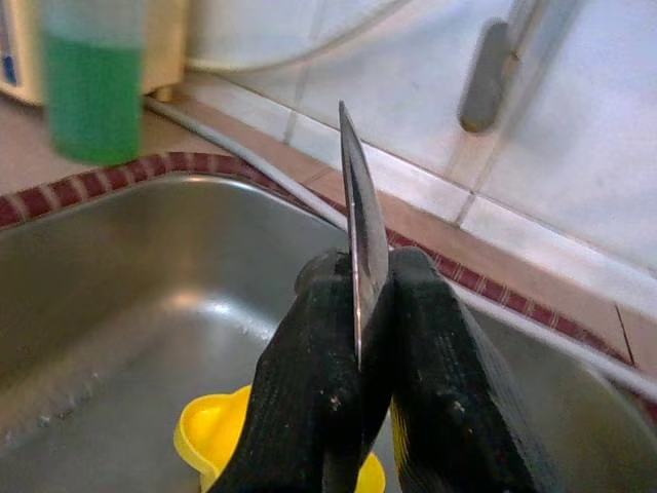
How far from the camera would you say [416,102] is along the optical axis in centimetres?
34.4

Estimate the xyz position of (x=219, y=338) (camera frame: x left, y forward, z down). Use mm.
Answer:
(98, 369, 86)

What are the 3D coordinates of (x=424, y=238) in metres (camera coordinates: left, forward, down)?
(-0.078, 0.335, -0.003)

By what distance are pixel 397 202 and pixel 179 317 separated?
0.223 m

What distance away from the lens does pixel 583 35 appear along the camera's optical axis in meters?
0.286

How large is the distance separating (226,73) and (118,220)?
0.187m

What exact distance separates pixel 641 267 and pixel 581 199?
72 millimetres

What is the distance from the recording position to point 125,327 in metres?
0.340

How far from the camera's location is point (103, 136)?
0.905 ft

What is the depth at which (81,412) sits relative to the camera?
29.5 centimetres

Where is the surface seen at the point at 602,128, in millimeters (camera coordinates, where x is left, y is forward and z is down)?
(-203, 303, -84)

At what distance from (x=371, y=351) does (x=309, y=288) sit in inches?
0.62

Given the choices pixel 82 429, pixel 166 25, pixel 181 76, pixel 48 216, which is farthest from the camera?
pixel 181 76

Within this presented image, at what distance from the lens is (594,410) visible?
0.862 ft

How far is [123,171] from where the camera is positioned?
0.294 meters

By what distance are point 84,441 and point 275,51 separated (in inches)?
13.65

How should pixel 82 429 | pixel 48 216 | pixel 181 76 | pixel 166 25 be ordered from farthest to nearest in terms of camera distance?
pixel 181 76
pixel 166 25
pixel 82 429
pixel 48 216

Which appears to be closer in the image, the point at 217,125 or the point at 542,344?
the point at 542,344

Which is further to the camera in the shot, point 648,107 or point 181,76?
point 181,76

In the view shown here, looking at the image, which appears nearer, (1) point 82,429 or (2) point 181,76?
(1) point 82,429

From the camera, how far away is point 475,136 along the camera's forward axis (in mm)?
337

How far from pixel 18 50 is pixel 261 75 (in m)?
0.187

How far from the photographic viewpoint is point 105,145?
280 mm
